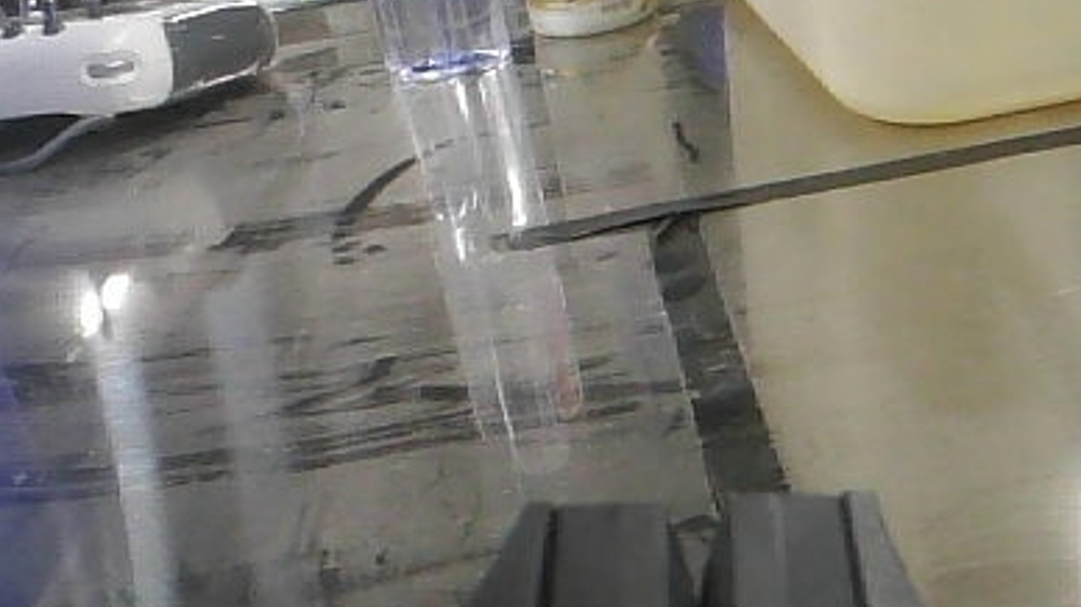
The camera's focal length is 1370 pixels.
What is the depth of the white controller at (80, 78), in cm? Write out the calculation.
True span ≈ 4.6 cm
Endpoints: (75, 12), (83, 115)
Span in the image = √((83 − 75)² + (115 − 12)²) = 103 px
Distance = focal length × true span ÷ span in the image = 1370 × 4.6 ÷ 103 = 61.2 cm
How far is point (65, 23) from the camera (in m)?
0.595
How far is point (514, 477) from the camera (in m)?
0.306
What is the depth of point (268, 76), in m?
0.700
